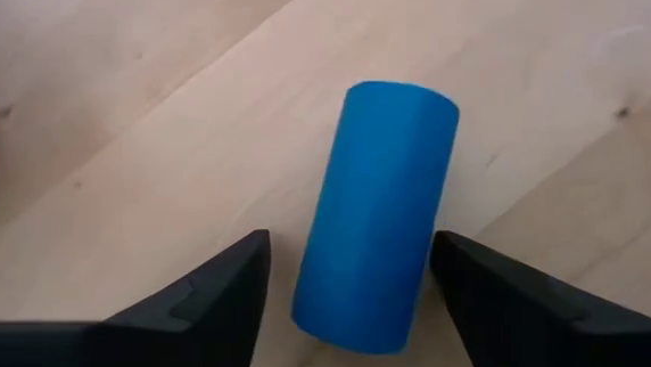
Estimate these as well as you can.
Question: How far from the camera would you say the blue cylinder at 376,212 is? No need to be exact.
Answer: It's 8 cm away.

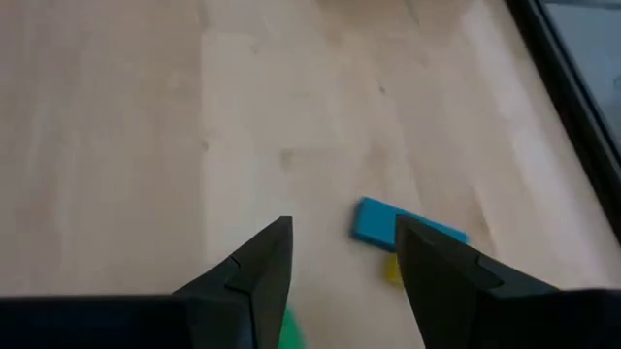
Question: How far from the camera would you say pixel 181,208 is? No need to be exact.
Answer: It's 18 cm away.

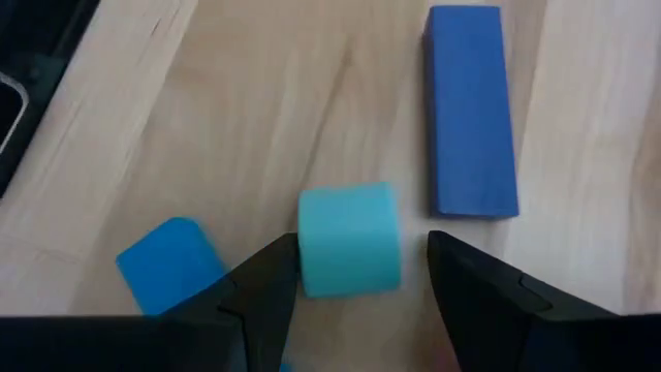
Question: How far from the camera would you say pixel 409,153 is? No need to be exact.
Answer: It's 12 cm away.

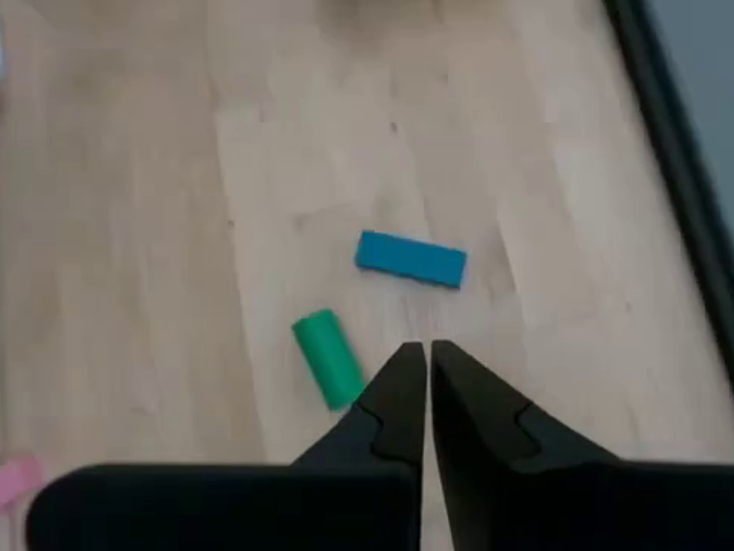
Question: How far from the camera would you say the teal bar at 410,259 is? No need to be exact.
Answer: It's 33 cm away.

